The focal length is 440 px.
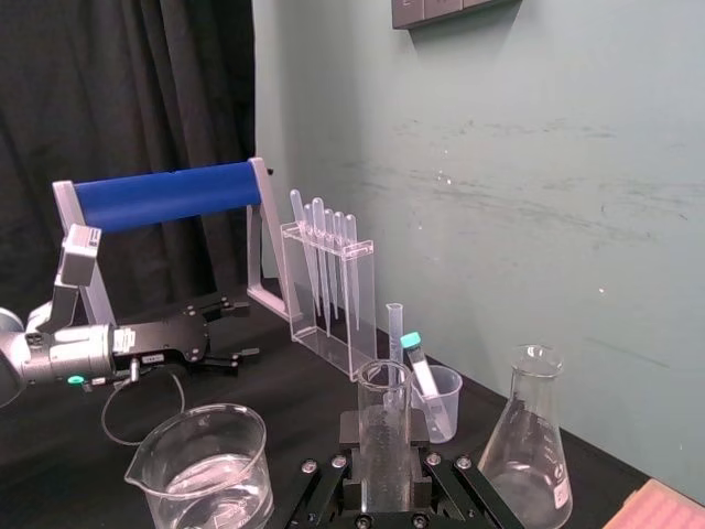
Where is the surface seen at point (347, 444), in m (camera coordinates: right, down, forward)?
(-0.003, 0.061, 0.151)

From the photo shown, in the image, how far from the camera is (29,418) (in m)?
0.537

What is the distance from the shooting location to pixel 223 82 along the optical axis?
3.108ft

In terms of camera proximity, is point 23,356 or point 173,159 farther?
point 173,159

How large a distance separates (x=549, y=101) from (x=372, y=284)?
397 millimetres

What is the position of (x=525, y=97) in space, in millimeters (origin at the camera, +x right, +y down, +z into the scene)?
(267, -275, 682)

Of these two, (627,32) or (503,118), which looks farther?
(503,118)

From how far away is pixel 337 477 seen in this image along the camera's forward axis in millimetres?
142

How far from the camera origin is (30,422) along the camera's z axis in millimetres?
530

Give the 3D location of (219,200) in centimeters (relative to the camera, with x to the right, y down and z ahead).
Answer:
(-21.1, -11.0, 66.8)

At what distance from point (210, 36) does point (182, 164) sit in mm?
295

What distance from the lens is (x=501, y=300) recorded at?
0.821 metres

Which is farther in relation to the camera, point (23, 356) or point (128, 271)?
point (128, 271)

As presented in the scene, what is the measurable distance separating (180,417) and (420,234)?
705 millimetres

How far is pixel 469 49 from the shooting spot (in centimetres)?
74.3

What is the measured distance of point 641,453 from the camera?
0.670 metres

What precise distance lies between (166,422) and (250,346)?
0.337 metres

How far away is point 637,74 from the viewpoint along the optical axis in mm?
552

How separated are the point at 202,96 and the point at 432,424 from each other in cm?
80.1

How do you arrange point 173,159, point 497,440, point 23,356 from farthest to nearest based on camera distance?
point 173,159 → point 23,356 → point 497,440

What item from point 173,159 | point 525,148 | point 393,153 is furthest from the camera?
point 173,159

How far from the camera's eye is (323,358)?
2.077ft

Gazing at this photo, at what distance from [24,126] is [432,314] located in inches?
42.34
